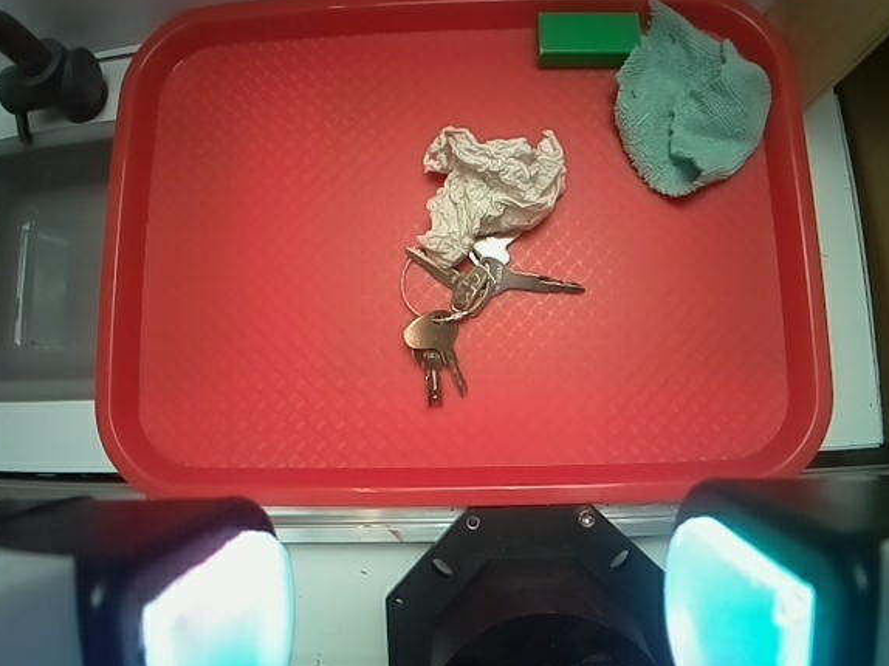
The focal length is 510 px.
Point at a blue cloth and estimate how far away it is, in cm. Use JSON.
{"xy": [694, 104], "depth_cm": 29.1}
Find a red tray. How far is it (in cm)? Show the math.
Pixel: (270, 415)
Edge pixels: (106, 253), (816, 240)
Size in pixels = sqrt((816 - 106)**2 + (253 - 240)**2) = 710 px
Actual size ~ 41.0 cm
Depth = focal length * actual size / size in pixels = 510 * 41.0 / 710 = 29.5 cm
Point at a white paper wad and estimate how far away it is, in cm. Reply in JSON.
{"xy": [493, 191], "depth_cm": 27.5}
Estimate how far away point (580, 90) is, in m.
0.305
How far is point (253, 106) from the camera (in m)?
0.307
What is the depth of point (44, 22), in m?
0.303
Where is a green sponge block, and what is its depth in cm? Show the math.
Pixel: (589, 39)
Edge pixels: (538, 41), (638, 41)
Size in pixels = 638 - 538 = 100 px
Actual size ~ 6.1 cm
Depth = focal length * actual size / size in pixels = 510 * 6.1 / 100 = 31.1 cm
